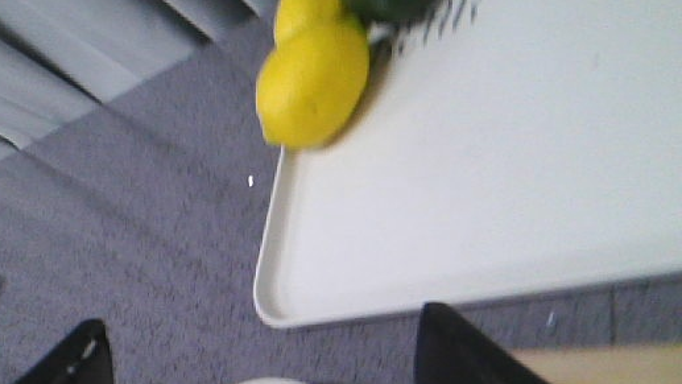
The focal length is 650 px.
Measured from the fingertips, the plate at (507, 165) is 23.9 centimeters away.
